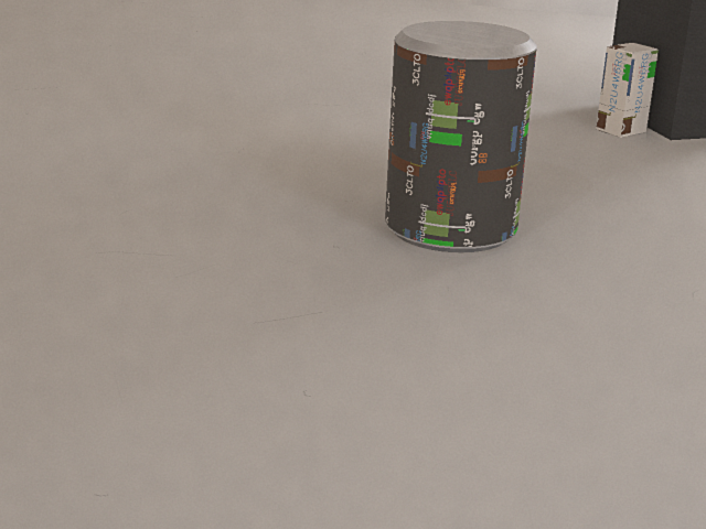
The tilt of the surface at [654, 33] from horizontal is 90°.
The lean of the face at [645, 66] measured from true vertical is 0°.
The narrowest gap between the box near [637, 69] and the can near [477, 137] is 8 in.
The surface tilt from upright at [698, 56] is 0°.
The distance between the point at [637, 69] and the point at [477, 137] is 11 in.
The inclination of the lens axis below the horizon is 24°.
